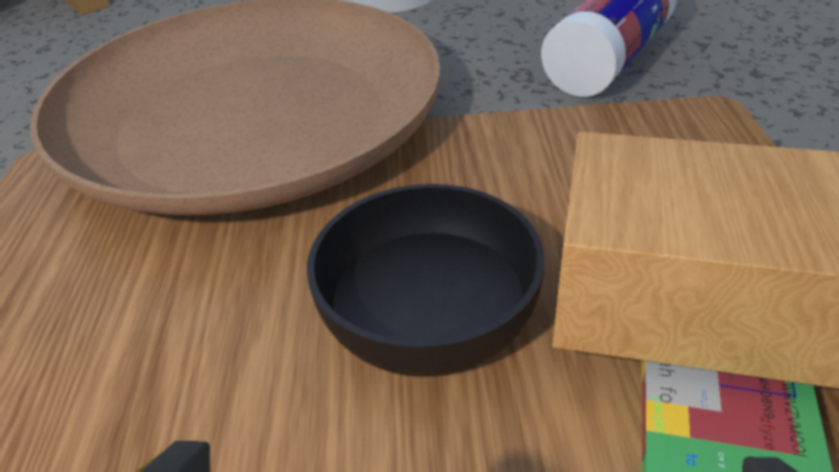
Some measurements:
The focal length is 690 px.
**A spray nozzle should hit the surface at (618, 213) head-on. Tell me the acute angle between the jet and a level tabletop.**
80 deg.

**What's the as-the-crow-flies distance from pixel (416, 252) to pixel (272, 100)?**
18.0 cm.

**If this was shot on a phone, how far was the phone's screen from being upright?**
41 deg.

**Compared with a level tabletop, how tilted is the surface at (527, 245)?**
84 deg.

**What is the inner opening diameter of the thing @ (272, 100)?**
23.3 cm.

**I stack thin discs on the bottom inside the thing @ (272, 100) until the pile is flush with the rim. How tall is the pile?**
2.8 cm.

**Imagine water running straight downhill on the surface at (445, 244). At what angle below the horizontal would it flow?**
0 deg.

